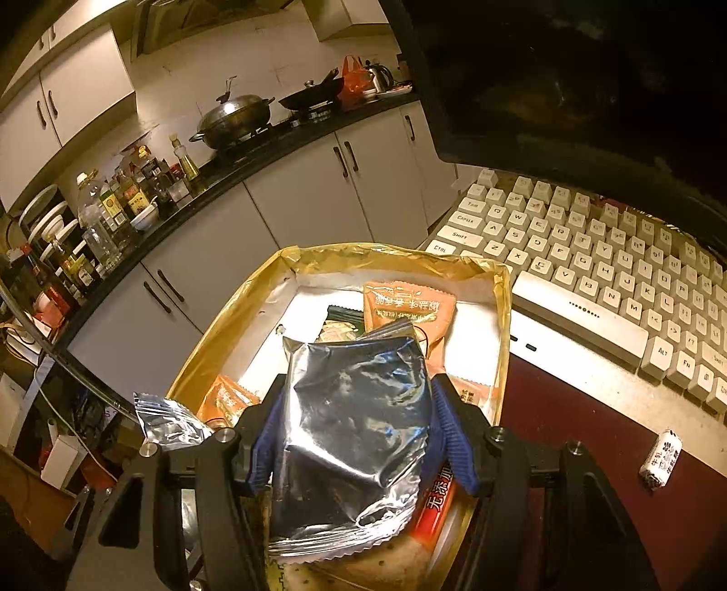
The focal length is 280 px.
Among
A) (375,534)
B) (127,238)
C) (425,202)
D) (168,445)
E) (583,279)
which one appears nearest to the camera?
(375,534)

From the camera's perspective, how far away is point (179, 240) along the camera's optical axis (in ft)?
2.177

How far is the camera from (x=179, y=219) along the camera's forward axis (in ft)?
2.106

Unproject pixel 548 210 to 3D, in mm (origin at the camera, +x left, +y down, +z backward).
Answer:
(-154, -79, -184)

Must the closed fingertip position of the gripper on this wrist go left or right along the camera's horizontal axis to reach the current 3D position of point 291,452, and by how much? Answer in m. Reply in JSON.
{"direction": "left", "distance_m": 0.025}

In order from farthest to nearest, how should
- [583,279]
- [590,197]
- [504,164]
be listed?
[504,164], [590,197], [583,279]

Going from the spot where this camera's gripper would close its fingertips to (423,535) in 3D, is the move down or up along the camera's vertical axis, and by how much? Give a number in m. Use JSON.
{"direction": "down", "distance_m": 0.046}

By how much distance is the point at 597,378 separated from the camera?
0.408ft

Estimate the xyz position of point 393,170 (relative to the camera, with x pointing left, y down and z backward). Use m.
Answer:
(-0.135, -0.595, -1.117)

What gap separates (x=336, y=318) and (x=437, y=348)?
80mm

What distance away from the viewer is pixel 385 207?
1.173 meters

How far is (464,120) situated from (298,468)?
0.960ft

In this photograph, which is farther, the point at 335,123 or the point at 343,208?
the point at 343,208

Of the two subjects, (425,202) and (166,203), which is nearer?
(166,203)

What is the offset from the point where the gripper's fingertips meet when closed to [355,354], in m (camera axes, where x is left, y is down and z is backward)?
(0.004, -0.016, 0.014)

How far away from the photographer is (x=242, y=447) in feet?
0.234

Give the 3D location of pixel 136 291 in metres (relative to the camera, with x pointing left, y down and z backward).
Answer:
(0.651, -0.042, -0.609)

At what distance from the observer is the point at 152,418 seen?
0.334ft

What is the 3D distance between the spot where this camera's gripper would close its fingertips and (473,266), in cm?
10.0

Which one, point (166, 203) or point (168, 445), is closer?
point (168, 445)

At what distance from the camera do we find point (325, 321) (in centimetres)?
20.7

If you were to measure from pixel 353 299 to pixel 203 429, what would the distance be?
146 millimetres

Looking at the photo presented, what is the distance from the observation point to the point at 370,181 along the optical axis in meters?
1.062

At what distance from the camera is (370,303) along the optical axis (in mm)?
185

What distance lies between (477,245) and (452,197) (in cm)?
149.8

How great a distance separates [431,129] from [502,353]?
0.806ft

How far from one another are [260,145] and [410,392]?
1080 millimetres
